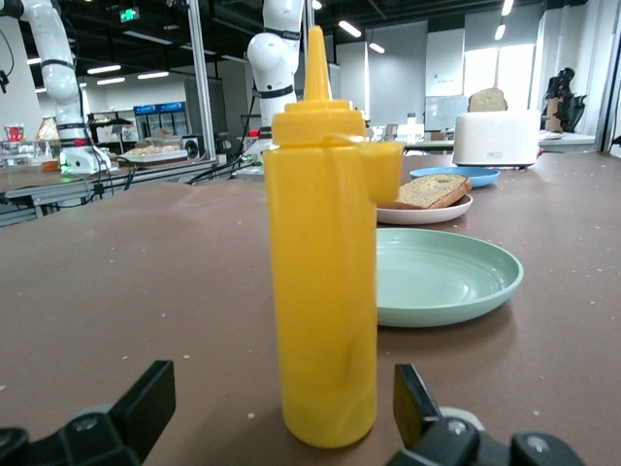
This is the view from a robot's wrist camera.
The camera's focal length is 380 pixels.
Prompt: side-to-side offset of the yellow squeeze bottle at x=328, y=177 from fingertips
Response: 16 millimeters right

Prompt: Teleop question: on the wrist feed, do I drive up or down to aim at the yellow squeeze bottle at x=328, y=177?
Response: up

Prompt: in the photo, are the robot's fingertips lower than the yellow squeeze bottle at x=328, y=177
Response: yes

